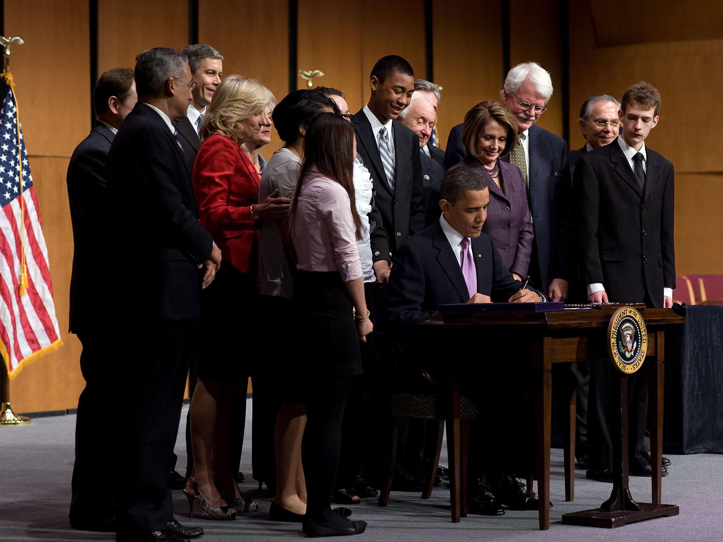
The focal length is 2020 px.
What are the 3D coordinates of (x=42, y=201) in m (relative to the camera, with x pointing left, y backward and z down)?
(2.21, -14.01, -0.48)

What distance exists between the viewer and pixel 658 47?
2038cm

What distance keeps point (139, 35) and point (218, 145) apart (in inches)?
298

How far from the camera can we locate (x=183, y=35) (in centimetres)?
1518

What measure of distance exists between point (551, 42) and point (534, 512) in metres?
13.9

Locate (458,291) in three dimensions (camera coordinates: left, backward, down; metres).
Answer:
(-0.36, -7.52, 0.08)

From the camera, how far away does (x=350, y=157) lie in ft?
22.0

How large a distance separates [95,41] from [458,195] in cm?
739

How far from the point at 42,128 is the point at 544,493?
26.1 ft

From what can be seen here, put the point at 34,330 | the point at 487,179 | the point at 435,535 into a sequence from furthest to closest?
1. the point at 34,330
2. the point at 487,179
3. the point at 435,535

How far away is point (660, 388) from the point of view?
7.23 metres

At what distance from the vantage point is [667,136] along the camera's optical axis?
20.4 meters

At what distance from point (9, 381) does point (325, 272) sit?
716cm

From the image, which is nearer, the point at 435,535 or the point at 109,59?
the point at 435,535

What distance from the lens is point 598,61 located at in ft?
68.4

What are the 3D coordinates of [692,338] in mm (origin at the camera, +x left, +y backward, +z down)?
(-1661, -10142, 341)

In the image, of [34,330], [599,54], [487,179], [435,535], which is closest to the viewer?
[435,535]

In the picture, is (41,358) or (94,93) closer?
(94,93)

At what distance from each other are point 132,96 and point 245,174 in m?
0.50

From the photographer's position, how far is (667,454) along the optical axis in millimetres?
10244

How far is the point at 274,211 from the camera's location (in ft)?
22.6

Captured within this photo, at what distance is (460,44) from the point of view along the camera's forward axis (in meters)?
19.1

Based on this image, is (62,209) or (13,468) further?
(62,209)
